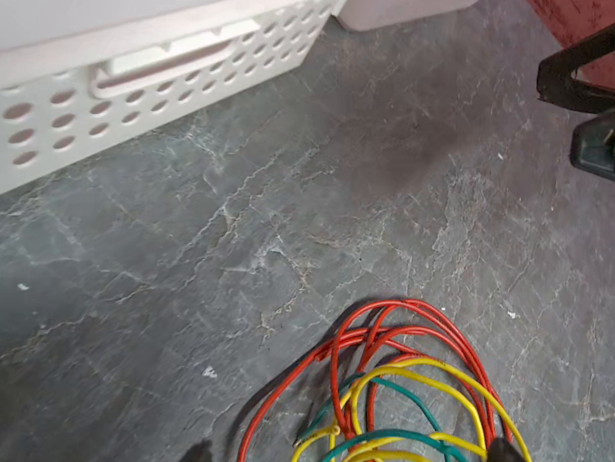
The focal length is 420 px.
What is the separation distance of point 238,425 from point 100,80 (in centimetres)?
13.9

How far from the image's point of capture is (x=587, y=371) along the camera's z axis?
289 mm

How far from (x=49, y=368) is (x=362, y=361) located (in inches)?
5.25

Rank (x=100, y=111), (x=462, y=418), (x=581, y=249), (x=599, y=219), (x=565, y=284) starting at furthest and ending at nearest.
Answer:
(x=599, y=219) > (x=581, y=249) > (x=565, y=284) > (x=462, y=418) > (x=100, y=111)

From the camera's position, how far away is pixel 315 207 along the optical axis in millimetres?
251

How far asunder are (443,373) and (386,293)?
5.5 centimetres

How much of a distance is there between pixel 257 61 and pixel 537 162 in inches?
11.13

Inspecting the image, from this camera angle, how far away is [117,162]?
0.702ft

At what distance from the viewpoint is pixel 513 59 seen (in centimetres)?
43.8

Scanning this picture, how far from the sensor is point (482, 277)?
0.284m

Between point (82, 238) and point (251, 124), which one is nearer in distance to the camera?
point (82, 238)

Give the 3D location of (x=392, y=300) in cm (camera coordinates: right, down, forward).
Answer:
(5.0, 3.7, 23.5)

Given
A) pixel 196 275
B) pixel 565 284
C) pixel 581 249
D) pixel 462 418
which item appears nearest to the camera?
pixel 196 275

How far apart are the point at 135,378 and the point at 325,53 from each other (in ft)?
0.781

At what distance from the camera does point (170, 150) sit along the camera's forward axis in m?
0.228

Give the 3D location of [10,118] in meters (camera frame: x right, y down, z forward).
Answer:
(-0.098, -0.035, 0.150)

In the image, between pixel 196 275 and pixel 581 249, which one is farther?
pixel 581 249

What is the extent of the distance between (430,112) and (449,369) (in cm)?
19.7

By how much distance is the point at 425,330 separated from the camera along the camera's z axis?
23.9 centimetres

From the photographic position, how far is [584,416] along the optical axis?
0.271 metres

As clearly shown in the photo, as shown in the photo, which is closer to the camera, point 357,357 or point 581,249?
point 357,357

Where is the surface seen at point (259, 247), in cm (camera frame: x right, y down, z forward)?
(-2.4, 0.8, 22.6)

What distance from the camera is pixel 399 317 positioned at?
24.4 cm
